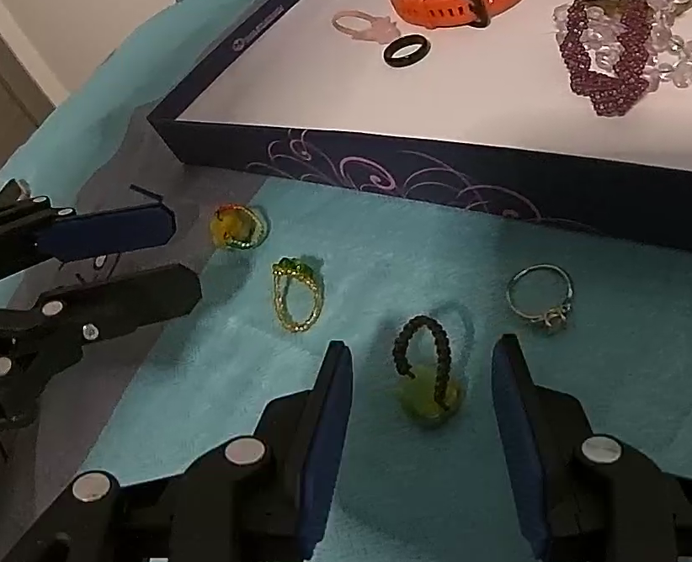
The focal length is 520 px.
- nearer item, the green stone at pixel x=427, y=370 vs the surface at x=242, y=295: The green stone at pixel x=427, y=370.
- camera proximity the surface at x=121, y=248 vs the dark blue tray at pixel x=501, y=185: The dark blue tray at pixel x=501, y=185.
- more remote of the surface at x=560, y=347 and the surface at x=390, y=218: The surface at x=390, y=218.
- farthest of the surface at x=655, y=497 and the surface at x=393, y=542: The surface at x=393, y=542.
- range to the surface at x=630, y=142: 14.3 centimeters.
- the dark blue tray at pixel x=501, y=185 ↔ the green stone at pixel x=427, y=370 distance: 5.5 centimeters.
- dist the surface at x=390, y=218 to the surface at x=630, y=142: 8.5 centimeters.
